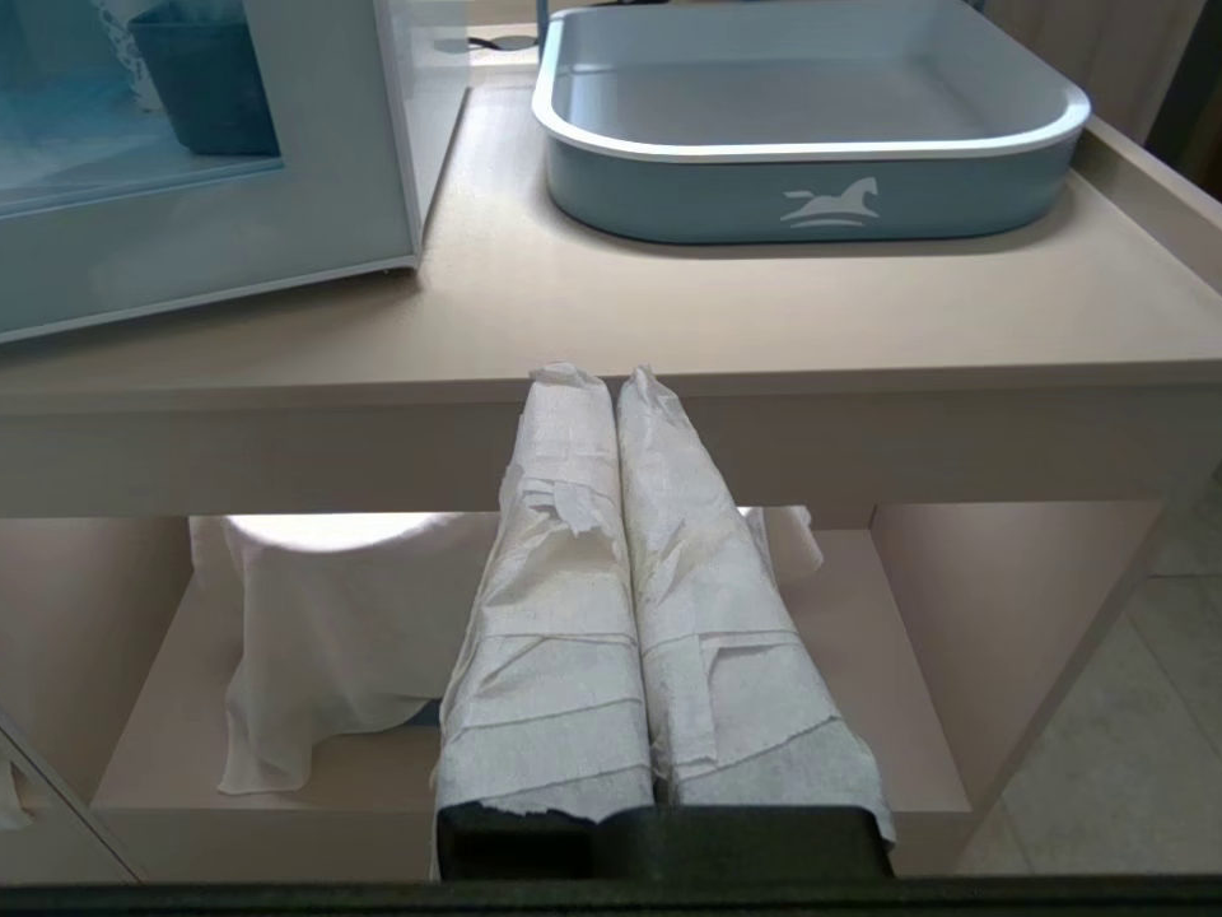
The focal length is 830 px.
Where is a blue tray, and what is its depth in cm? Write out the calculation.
Position in the image: (805, 190)
Endpoints: (542, 128), (1091, 114)
Apparent size = √((1091 - 542)² + (128 - 114)²) = 549 px
Real size ≈ 32.6 cm
Depth = focal length × real size / apparent size = 830 × 32.6 / 549 = 49.3 cm
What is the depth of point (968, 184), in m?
0.475
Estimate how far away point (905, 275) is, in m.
0.468
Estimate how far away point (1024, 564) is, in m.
0.646
